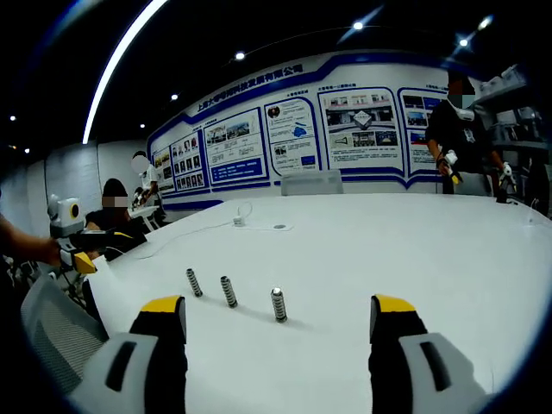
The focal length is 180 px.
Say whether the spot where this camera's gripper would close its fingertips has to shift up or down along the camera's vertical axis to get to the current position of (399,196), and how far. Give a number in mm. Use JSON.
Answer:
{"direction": "up", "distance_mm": 159}

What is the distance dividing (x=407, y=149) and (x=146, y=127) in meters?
5.716

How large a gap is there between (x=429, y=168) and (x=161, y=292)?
2.495 metres

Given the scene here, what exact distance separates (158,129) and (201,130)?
1.787 m

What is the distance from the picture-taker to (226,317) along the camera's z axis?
24.4 cm

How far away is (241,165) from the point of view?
2662 millimetres

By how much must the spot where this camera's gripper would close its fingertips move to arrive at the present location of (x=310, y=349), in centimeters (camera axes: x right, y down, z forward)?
(3.3, 10.4, 4.9)

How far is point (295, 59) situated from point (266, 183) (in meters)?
1.895

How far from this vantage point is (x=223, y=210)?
3.517ft

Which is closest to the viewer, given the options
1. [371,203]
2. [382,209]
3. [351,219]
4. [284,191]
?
[351,219]

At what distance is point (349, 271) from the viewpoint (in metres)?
0.324

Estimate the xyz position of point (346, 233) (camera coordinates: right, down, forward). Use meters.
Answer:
(0.194, 0.056, 0.502)

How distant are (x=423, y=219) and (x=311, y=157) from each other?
185.7 cm

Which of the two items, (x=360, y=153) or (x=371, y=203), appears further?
(x=360, y=153)

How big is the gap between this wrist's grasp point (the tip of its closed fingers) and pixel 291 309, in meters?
0.154

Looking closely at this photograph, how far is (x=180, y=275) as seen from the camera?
0.376 m

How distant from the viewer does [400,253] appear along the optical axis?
1.116 ft

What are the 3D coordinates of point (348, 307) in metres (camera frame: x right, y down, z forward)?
(0.103, 0.141, 0.234)

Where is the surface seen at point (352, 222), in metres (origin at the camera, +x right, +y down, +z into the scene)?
(0.247, 0.028, 0.581)

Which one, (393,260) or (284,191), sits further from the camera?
(284,191)

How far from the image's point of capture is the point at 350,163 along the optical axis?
2.010 metres

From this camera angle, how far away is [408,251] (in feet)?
1.107

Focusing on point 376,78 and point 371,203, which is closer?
point 371,203

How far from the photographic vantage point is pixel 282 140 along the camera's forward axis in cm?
227.8

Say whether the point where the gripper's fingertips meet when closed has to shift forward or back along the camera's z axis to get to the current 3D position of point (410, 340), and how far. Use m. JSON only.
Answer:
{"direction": "back", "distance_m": 0.077}

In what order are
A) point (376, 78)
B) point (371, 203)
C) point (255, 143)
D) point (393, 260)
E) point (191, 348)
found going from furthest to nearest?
point (255, 143)
point (376, 78)
point (371, 203)
point (393, 260)
point (191, 348)

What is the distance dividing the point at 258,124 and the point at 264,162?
0.566m
